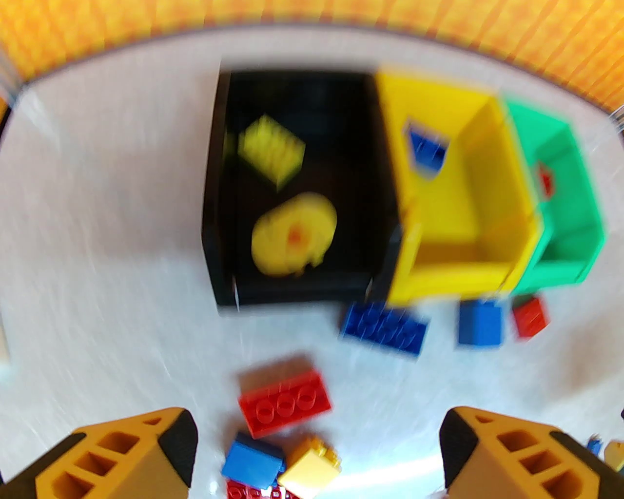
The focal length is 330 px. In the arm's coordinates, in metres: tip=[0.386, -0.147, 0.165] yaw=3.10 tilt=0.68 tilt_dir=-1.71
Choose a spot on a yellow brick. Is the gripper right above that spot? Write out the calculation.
Yellow brick: pixel (313, 465)
Where the gripper would land: (277, 361)
Error right in the image ≈ 0.023 m
Error up in the image ≈ -0.078 m
Image right, in the arm's axes = (cos(yaw), sin(yaw)) = (cos(3.10), sin(3.10)) = (-0.999, 0.042)
Image up, in the arm's axes = (-sin(yaw), cos(yaw)) = (-0.042, -0.999)
Move = error right * image right + error up * image up = 0.023 * (-0.999, 0.042) + (-0.078) * (-0.042, -0.999) = (-0.020, 0.079) m
Target = tip + move = (0.386, -0.147) + (-0.020, 0.079) = (0.366, -0.068) m
Length of the move = sqrt((-0.020)^2 + 0.079^2) = 0.081 m
Lined up (within 0.02 m)? 0.081 >= 0.02, so no
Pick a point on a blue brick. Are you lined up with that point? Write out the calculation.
Blue brick: pixel (254, 463)
Where the gripper would land: (277, 361)
Error right in the image ≈ -0.020 m
Error up in the image ≈ -0.077 m
Image right, in the arm's axes = (cos(yaw), sin(yaw)) = (cos(3.10), sin(3.10)) = (-0.999, 0.042)
Image up, in the arm's axes = (-sin(yaw), cos(yaw)) = (-0.042, -0.999)
Move = error right * image right + error up * image up = -0.020 * (-0.999, 0.042) + (-0.077) * (-0.042, -0.999) = (0.023, 0.076) m
Target = tip + move = (0.386, -0.147) + (0.023, 0.076) = (0.409, -0.071) m
Length of the move = sqrt(0.023^2 + 0.076^2) = 0.079 m
Lined up (within 0.02 m)? 0.079 >= 0.02, so no
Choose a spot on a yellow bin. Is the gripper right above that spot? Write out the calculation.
Yellow bin: pixel (471, 220)
Where the gripper would land: (277, 361)
Error right in the image ≈ 0.179 m
Error up in the image ≈ 0.119 m
Image right, in the arm's axes = (cos(yaw), sin(yaw)) = (cos(3.10), sin(3.10)) = (-0.999, 0.042)
Image up, in the arm's axes = (-sin(yaw), cos(yaw)) = (-0.042, -0.999)
Move = error right * image right + error up * image up = 0.179 * (-0.999, 0.042) + 0.119 * (-0.042, -0.999) = (-0.184, -0.111) m
Target = tip + move = (0.386, -0.147) + (-0.184, -0.111) = (0.202, -0.258) m
Length of the move = sqrt((-0.184)^2 + (-0.111)^2) = 0.215 m
Lined up (within 0.02 m)? 0.215 >= 0.02, so no
